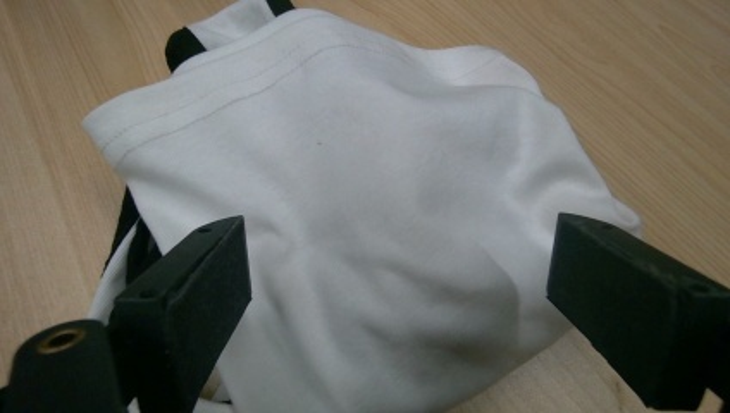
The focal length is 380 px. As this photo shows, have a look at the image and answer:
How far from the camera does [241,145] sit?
4.78 inches

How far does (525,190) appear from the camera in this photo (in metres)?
0.114

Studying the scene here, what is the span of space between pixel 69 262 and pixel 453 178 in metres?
0.140

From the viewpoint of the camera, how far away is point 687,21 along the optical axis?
0.243m

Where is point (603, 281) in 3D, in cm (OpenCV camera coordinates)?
(4.8, 1.5, 7.4)

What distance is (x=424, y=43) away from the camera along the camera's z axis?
0.207 m

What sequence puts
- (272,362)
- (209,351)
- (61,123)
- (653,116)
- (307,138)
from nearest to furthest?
(209,351) → (272,362) → (307,138) → (61,123) → (653,116)

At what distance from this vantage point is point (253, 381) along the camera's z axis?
3.88 inches

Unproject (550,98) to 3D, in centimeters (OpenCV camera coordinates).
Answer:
(9.9, -5.7, 19.9)

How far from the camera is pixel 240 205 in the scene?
117mm

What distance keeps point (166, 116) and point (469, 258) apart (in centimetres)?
10.7

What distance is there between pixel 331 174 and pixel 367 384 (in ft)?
0.199

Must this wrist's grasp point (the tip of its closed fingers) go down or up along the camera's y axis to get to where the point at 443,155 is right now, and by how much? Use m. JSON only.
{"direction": "up", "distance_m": 0.023}

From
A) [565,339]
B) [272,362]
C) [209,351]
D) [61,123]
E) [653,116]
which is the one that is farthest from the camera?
[653,116]

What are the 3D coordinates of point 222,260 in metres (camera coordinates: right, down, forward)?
(-0.028, 0.011, 0.075)

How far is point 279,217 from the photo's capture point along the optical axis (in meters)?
0.116

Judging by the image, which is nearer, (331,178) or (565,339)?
(331,178)

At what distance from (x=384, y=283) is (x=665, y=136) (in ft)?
0.612

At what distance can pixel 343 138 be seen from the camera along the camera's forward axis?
0.390ft

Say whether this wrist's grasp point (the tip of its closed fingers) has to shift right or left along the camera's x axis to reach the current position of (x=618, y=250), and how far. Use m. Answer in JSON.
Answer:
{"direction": "right", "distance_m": 0.040}

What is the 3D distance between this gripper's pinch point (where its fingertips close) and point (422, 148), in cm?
2.7

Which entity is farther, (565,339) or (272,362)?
(565,339)

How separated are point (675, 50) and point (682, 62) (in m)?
0.010

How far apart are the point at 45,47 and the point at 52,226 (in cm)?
10.0

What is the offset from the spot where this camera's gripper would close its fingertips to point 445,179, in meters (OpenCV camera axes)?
(0.016, -0.015, 0.004)

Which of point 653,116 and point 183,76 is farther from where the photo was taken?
point 653,116

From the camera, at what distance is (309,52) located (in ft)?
0.428
